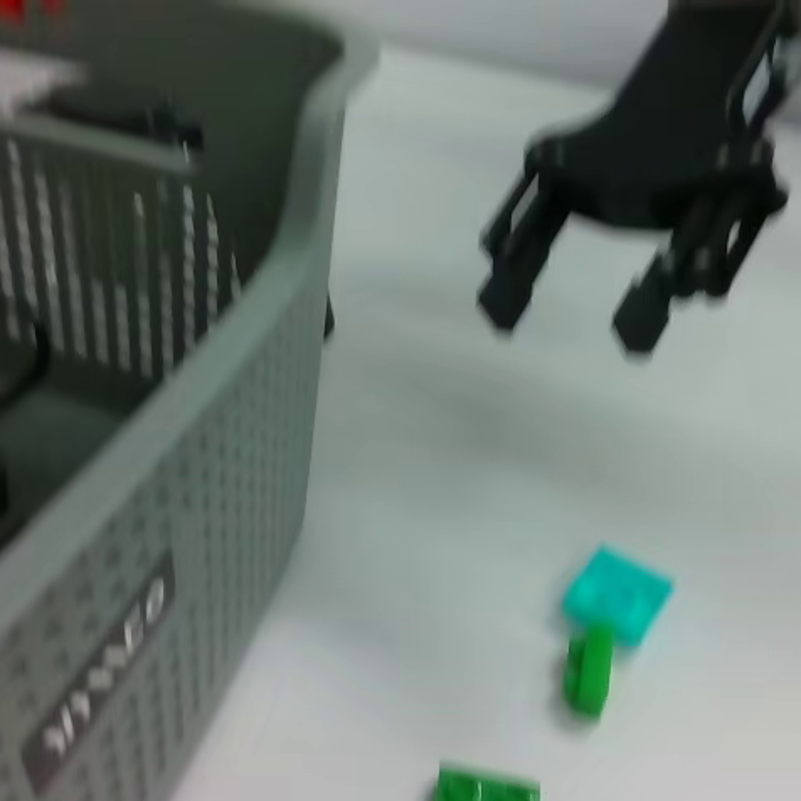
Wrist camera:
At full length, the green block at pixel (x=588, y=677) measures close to 31 mm.
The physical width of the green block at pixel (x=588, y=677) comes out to 15 mm.
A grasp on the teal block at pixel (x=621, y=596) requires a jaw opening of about 31 mm.
